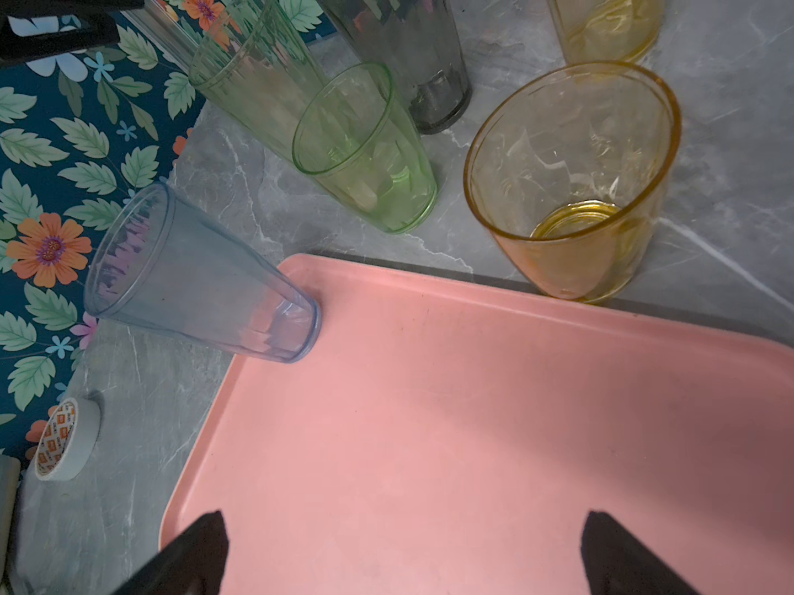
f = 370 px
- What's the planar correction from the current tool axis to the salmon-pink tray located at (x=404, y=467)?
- right by 0.2 in, down by 3.9 in
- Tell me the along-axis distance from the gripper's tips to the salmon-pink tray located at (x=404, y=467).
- 4.3 in
